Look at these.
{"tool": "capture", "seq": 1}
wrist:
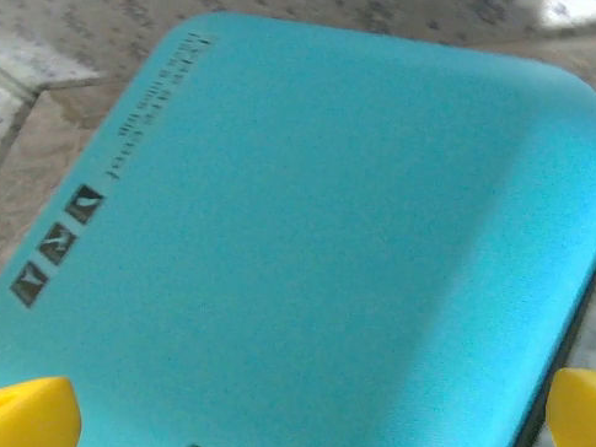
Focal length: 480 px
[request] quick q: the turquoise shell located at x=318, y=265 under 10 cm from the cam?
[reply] No
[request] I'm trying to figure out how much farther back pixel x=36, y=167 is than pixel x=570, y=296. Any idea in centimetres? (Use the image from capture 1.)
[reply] 55.9
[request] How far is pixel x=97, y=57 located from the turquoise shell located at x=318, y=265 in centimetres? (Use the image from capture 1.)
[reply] 63.9
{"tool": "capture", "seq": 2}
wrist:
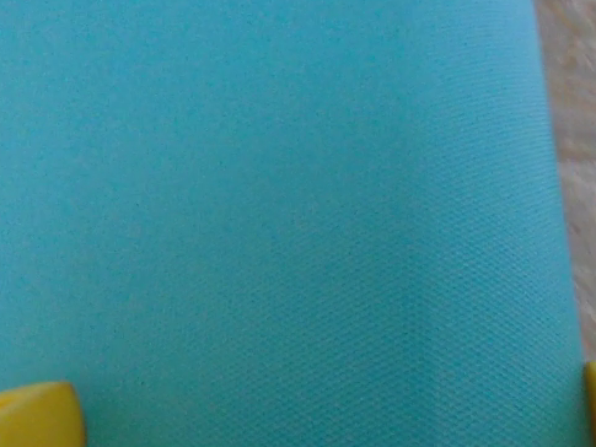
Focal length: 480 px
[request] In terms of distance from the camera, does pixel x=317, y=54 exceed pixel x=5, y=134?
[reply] No
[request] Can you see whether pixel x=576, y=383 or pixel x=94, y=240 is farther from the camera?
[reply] pixel x=94, y=240
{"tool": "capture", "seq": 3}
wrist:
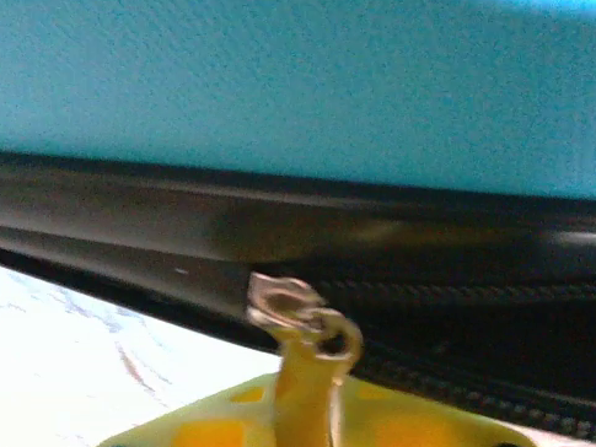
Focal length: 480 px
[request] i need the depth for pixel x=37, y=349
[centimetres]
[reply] 19.0
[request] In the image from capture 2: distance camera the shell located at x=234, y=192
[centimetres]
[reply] 10.5
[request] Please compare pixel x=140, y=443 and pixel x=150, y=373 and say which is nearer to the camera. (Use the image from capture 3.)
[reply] pixel x=140, y=443
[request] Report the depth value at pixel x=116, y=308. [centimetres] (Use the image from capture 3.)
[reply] 18.9
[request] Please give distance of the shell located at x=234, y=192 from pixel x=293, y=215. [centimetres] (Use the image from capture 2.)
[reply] 1.5
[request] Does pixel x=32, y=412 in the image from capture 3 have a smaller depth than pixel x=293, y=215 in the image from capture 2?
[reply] No
